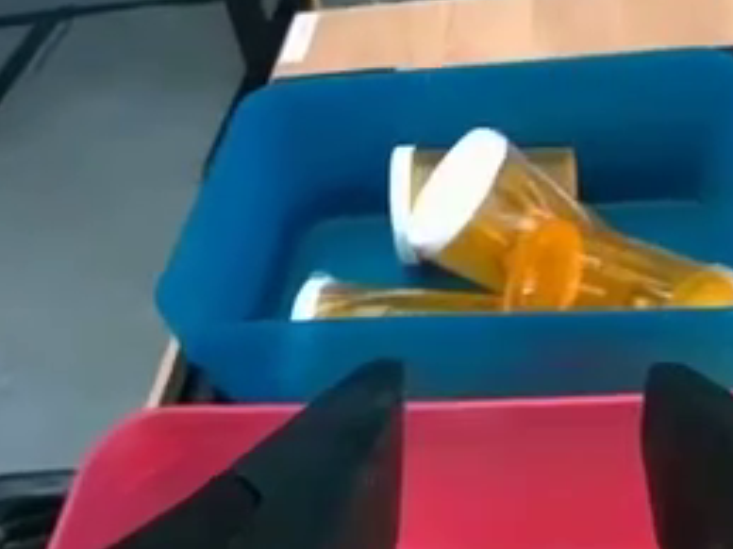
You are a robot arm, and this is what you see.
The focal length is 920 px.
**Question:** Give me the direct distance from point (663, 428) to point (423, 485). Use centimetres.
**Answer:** 15.3 cm

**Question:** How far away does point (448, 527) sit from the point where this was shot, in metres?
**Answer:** 0.251 m

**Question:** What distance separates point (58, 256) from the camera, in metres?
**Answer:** 1.781 m

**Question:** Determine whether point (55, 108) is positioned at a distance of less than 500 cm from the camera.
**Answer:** yes

